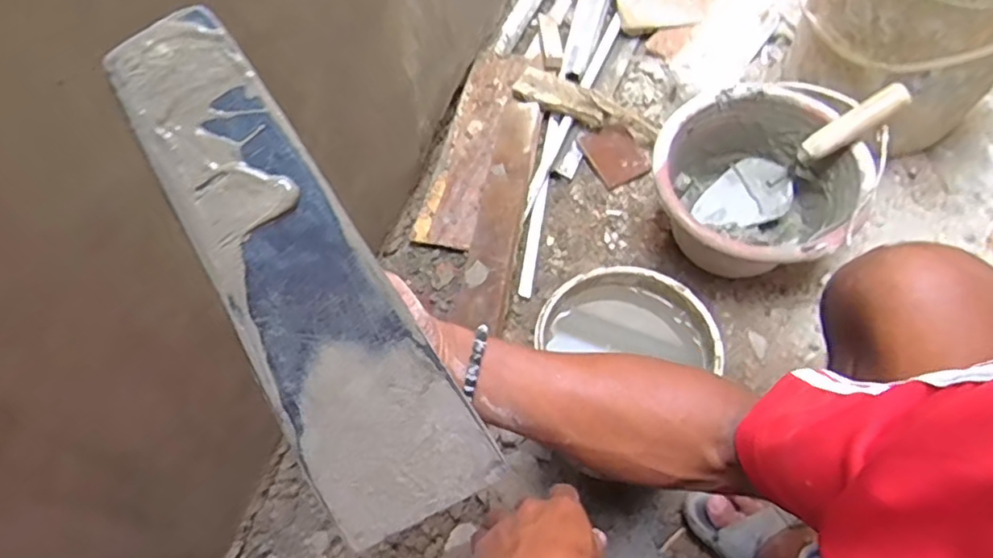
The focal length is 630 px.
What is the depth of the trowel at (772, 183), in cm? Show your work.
Endpoints: (691, 210), (912, 99)
Actual span ≈ 30.8 cm
Span in the image = √((912 − 691)² + (210 − 99)²) = 247 px
Depth = focal length × actual span / span in the image = 630 × 30.8 / 247 = 78.6 cm
